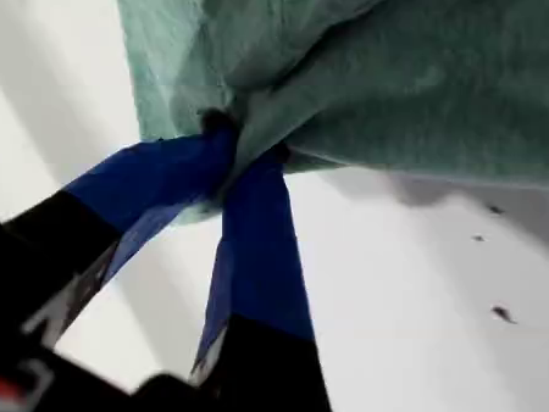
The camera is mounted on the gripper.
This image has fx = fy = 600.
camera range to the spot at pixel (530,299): 15.9 cm
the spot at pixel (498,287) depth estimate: 16.5 cm
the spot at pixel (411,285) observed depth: 18.2 cm
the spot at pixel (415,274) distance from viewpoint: 18.1 cm
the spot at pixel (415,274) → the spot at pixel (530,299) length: 3.3 cm
